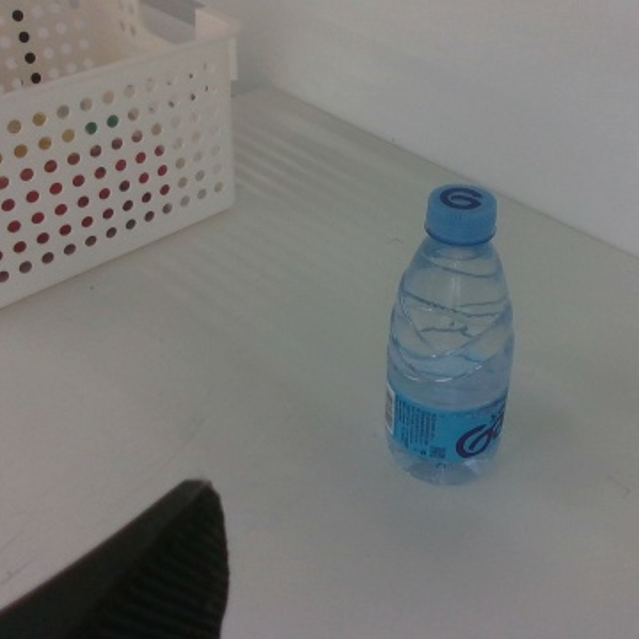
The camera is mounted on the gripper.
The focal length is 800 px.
would 10 cm of forward travel leave the gripper short of the bottle

Yes.

